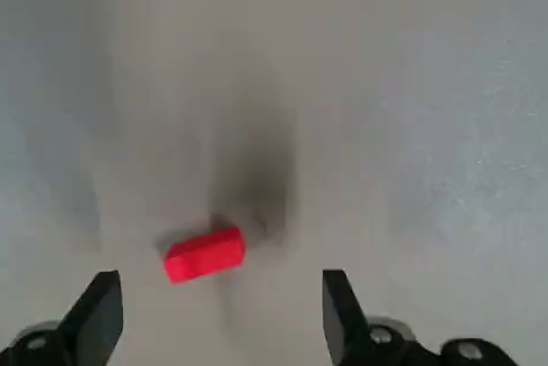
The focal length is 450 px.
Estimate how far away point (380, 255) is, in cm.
18.3
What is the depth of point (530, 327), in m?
0.19
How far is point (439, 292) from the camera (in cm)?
18.5
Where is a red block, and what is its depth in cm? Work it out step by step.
Pixel: (214, 252)
Opposite edges: (165, 267), (244, 244)
Size in the image = √((244 - 165)² + (267 - 244)²) = 82 px
Actual size ≈ 3.3 cm
Distance from the camera = focal length × actual size / size in the image = 450 × 3.3 / 82 = 18.1 cm
